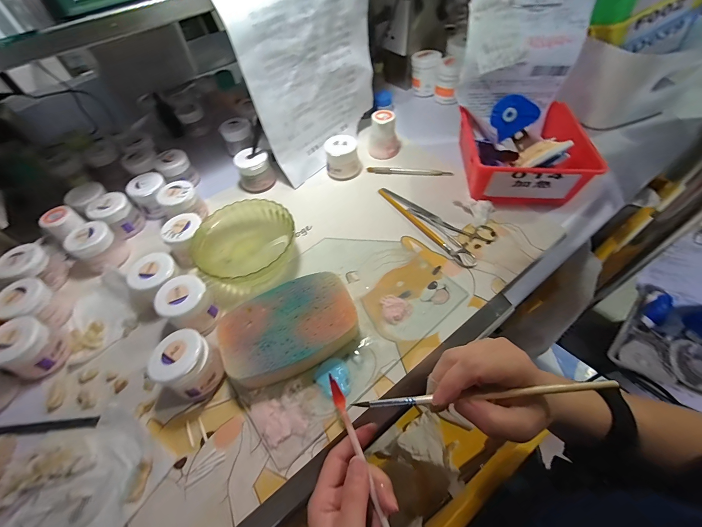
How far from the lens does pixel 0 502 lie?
260mm

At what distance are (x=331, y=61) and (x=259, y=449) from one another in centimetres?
49.5

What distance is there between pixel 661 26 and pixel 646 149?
0.173 meters

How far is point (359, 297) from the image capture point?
1.153 ft

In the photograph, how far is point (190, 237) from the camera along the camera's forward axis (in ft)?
1.186

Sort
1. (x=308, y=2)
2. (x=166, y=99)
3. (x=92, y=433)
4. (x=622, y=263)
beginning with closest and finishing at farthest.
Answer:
(x=92, y=433), (x=308, y=2), (x=622, y=263), (x=166, y=99)

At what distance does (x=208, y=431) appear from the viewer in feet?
0.922

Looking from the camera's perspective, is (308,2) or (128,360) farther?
(308,2)

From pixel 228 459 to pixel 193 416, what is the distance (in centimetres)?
5.6

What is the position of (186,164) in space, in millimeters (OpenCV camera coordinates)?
(-265, -159, 479)

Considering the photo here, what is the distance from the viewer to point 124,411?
0.290 meters

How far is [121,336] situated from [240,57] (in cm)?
35.5

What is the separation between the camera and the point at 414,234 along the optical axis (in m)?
0.402

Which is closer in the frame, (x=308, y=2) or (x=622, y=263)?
(x=308, y=2)

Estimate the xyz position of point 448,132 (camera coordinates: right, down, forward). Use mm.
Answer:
(217, -290, 663)

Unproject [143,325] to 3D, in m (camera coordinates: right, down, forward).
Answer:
(-0.249, 0.075, 0.357)

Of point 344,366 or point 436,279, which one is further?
point 436,279

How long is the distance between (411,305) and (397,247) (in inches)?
3.30

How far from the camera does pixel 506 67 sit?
41.5 cm

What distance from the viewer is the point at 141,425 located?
0.933 ft

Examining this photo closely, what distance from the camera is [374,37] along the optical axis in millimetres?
612

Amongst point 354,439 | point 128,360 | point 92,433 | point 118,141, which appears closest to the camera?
point 354,439

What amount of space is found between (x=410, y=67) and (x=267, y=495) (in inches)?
28.14
